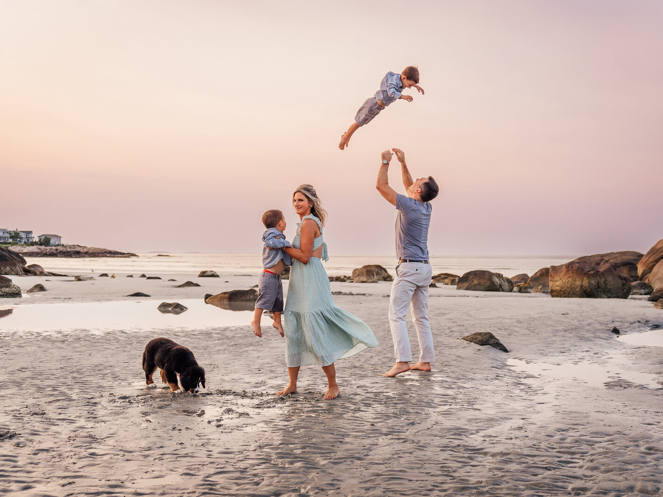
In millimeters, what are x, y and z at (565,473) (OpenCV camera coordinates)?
(1578, 1516, 3472)

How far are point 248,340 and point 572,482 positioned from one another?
6998 mm

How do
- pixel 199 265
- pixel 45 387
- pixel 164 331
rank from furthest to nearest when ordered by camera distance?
1. pixel 199 265
2. pixel 164 331
3. pixel 45 387

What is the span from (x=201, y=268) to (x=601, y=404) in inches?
1999

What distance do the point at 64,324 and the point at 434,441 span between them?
9432mm

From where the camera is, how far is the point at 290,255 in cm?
547

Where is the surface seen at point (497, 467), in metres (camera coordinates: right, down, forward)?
(1.15, 1.52, 3.58)

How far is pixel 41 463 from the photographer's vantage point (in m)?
3.58

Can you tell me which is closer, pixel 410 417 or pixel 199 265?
pixel 410 417

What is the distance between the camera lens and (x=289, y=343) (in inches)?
222

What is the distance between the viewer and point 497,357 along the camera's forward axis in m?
8.18

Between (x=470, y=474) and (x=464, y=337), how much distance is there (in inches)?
239

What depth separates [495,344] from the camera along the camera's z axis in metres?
8.87

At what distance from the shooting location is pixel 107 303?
15.4 m

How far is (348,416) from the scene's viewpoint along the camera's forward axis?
484 cm

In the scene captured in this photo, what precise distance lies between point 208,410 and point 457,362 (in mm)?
3987

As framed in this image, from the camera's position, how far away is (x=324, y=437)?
422 cm

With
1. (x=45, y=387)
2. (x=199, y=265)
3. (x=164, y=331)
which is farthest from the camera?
(x=199, y=265)

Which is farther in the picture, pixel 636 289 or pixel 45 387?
pixel 636 289

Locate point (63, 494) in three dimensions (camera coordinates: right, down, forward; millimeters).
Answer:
(-1577, 1452, 3099)

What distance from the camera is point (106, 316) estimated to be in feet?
41.6

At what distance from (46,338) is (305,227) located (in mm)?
6287

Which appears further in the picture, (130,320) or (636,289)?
(636,289)
